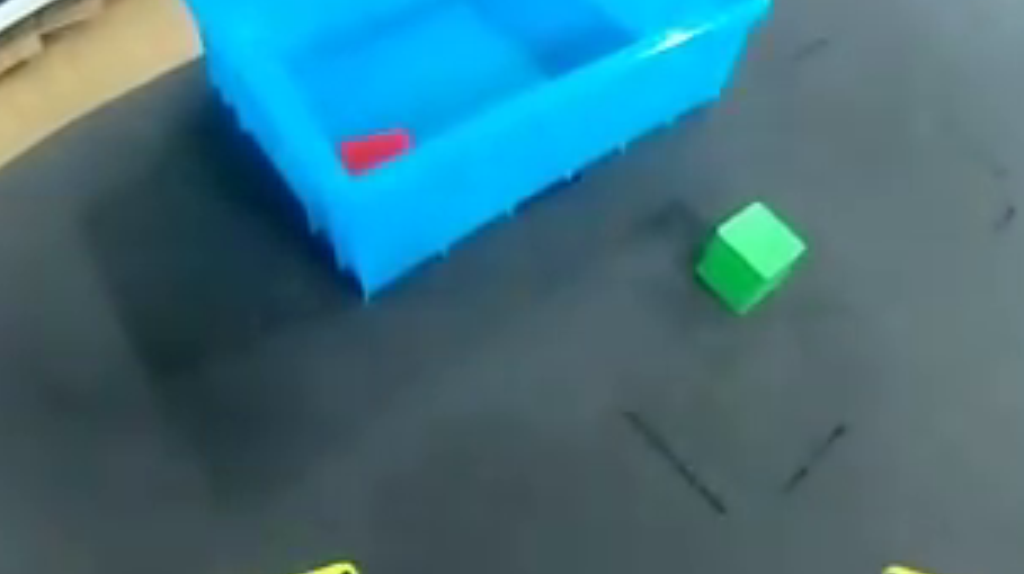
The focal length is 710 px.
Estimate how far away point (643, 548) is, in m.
0.244
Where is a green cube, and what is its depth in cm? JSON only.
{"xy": [755, 251], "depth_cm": 28.2}
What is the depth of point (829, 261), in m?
0.328
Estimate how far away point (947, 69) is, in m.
0.452
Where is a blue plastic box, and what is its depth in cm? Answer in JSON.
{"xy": [505, 15], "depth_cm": 36.3}
